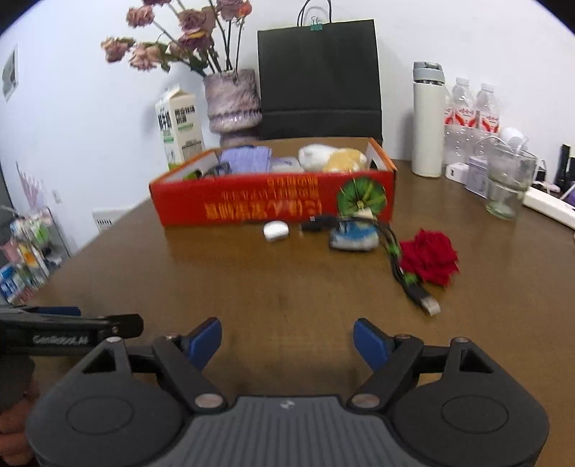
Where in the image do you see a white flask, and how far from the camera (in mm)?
(428, 119), 394 mm

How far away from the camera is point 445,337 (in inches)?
6.66

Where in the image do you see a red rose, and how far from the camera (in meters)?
[429,257], 0.207 meters

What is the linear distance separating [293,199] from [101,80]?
3.162ft

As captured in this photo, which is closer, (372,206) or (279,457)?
(279,457)

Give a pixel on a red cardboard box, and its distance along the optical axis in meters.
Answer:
[273, 201], 0.313 meters

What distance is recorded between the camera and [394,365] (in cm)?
7.2

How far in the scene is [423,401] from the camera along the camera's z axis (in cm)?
5.2

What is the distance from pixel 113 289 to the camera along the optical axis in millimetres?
255

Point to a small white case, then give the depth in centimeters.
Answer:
[276, 231], 29.8 centimeters

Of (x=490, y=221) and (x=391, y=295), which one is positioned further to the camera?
(x=490, y=221)

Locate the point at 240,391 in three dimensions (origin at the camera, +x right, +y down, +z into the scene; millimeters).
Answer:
(-32, 85, 155)

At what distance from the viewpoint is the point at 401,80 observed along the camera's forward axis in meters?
0.47

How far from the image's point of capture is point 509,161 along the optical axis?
0.26m

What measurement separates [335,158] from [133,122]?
747 millimetres

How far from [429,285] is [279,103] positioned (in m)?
0.47

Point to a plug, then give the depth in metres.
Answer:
[416, 292], 0.201 metres

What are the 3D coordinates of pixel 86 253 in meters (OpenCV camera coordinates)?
(-0.331, -0.009, 0.342)

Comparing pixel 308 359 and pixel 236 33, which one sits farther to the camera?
pixel 236 33

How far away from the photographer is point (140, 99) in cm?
65.4

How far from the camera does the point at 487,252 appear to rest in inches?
9.72

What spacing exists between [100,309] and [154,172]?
0.73m

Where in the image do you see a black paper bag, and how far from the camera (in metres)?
(318, 75), 0.437 metres
